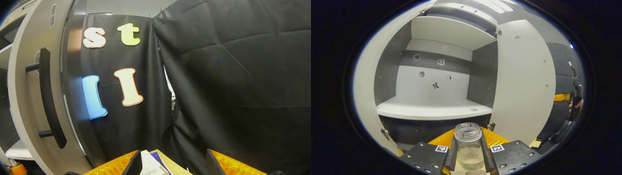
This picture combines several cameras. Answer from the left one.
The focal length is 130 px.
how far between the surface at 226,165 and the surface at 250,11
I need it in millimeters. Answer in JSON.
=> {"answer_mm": 698}
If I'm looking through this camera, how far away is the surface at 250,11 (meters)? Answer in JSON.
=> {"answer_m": 0.391}
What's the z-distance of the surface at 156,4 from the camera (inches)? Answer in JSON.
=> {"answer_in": 48.3}
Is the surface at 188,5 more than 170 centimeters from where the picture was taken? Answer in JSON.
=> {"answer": false}
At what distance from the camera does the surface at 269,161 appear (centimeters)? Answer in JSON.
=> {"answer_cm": 37.1}
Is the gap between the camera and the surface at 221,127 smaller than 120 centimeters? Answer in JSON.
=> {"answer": true}
